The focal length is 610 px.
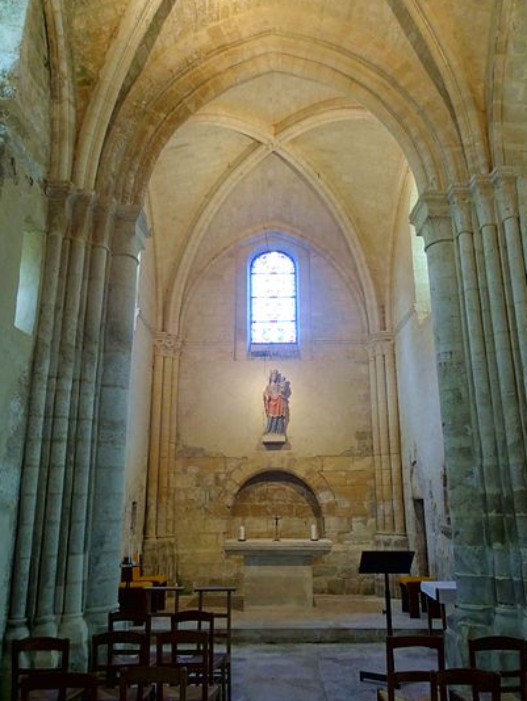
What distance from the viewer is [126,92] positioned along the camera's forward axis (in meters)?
7.79

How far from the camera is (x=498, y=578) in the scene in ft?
20.4

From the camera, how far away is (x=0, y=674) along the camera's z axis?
5519 mm

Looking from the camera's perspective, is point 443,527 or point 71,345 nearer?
point 71,345

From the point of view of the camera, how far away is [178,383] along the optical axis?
1436 cm

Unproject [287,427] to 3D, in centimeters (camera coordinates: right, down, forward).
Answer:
(55, 177, 1413)

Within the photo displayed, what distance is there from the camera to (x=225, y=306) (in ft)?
49.1

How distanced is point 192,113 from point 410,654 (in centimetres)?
786

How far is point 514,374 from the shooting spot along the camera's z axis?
21.2 ft

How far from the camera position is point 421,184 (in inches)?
305

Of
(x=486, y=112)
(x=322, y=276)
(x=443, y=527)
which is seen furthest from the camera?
(x=322, y=276)

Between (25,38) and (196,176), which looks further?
(196,176)

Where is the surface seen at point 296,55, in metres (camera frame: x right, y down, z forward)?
(0.47, -4.22, 8.61)

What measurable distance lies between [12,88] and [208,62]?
130 inches

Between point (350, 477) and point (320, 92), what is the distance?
817cm

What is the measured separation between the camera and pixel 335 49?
8.36 m

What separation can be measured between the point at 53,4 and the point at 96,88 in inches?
38.1

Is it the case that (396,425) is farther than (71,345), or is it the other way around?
(396,425)

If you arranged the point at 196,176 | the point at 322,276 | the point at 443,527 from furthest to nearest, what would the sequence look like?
the point at 322,276, the point at 196,176, the point at 443,527

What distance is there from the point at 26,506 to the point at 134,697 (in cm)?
233

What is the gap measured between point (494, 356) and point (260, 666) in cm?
457

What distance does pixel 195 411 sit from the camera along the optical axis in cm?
1430

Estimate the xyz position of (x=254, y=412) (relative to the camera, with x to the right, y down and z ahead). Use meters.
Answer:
(-0.21, 1.46, 14.29)
